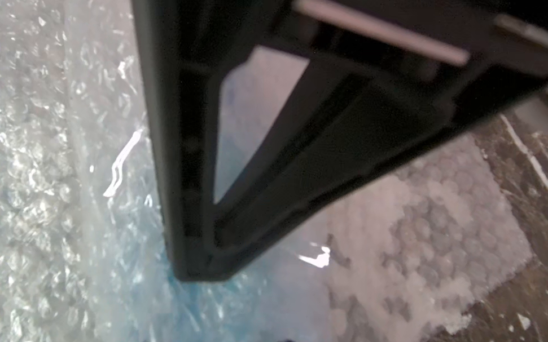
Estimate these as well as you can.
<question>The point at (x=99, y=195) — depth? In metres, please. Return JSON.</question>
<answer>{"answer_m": 0.147}</answer>
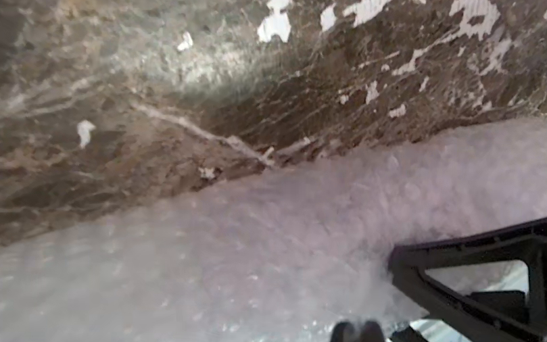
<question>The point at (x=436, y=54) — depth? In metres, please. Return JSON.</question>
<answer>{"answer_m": 0.221}</answer>
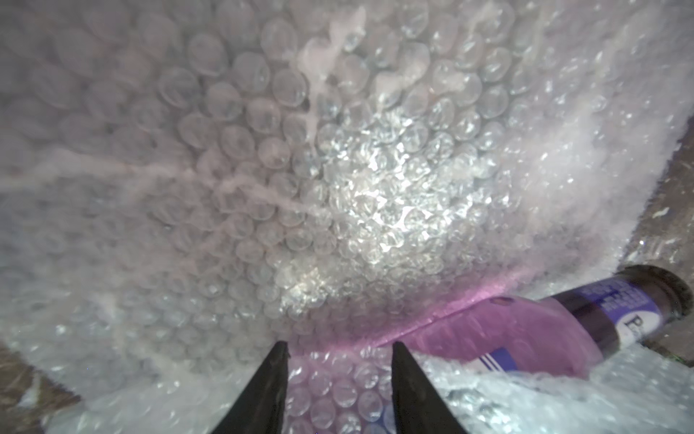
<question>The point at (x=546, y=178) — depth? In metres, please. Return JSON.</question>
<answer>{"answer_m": 0.117}</answer>
